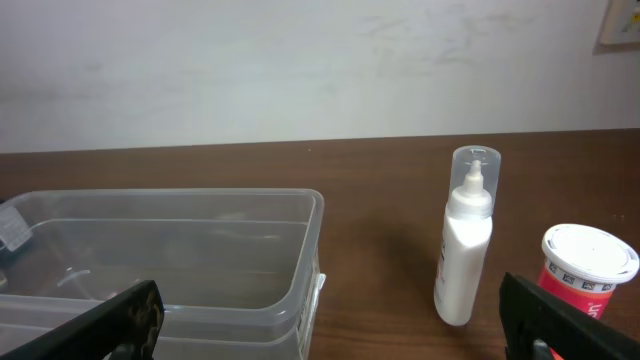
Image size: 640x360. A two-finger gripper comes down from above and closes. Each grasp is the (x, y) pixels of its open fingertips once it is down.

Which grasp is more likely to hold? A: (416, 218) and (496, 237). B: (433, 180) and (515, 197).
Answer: B

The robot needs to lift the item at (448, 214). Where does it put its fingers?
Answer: [[437, 173], [512, 184]]

